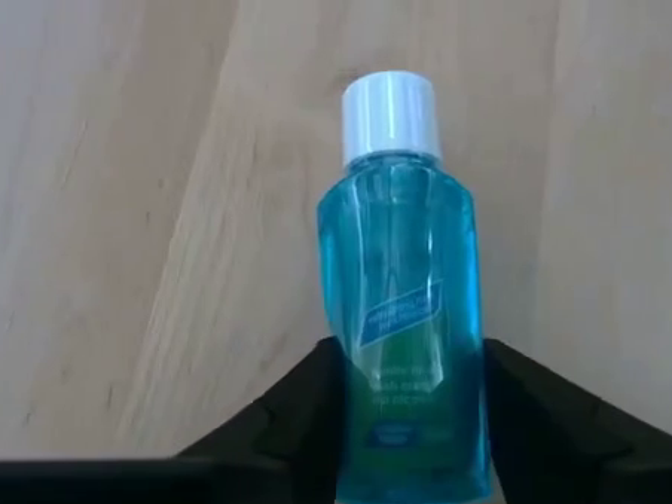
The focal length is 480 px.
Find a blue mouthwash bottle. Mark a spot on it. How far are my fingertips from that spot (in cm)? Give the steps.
Where the fingertips would meet: pixel (408, 356), depth: about 11.0 cm
Blue mouthwash bottle: pixel (405, 350), depth: about 8.6 cm
Forward = object depth - fingertip depth = 8.6 - 11.0 = -2.4 cm
Right of the fingertips: about -0.3 cm
Down from the fingertips: about -0.5 cm
Distance = sqrt(forward^2 + right^2 + down^2) = sqrt((-2.4)^2 + (-0.3)^2 + (-0.5)^2) = 2.5 cm
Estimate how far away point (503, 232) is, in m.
0.111
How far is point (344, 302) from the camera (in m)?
0.092
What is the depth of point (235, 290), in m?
0.113
